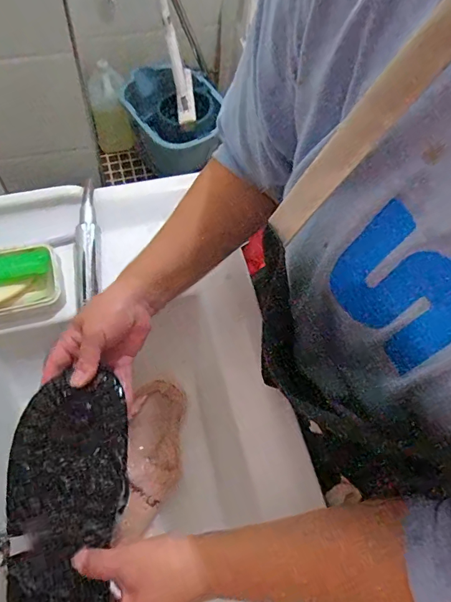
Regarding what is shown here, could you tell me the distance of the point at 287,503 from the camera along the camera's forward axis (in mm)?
394

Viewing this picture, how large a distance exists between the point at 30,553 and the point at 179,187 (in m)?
0.459

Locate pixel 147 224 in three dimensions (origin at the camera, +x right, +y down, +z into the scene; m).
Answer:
(-0.111, -0.106, 0.580)

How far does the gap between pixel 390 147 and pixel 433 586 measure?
25.5 cm

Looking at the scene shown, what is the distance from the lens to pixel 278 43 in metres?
0.261

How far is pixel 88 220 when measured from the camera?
20.53 inches

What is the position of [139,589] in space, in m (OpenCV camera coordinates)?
(-0.069, 0.227, 0.322)

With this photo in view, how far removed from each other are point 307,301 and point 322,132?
10.7cm

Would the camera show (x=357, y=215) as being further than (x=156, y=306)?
No

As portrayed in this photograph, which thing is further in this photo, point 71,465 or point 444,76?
point 71,465

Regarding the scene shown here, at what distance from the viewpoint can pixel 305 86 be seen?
25.6 centimetres

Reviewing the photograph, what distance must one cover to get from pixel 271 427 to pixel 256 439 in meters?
0.039

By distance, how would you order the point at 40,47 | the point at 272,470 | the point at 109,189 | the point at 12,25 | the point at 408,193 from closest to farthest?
the point at 408,193, the point at 272,470, the point at 109,189, the point at 12,25, the point at 40,47

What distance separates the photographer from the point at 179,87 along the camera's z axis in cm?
136.9

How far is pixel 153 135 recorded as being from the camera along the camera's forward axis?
138.6 centimetres

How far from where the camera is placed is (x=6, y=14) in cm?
92.5

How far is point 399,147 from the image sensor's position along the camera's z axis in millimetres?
212

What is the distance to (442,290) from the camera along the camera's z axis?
22.4cm

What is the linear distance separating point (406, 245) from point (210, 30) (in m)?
1.650

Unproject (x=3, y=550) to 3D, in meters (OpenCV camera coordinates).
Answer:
(-0.174, 0.195, 0.309)

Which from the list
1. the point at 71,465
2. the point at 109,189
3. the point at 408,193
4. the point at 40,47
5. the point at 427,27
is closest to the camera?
the point at 427,27

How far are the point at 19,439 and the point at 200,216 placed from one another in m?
0.275

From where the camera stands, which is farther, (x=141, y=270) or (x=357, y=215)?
(x=141, y=270)
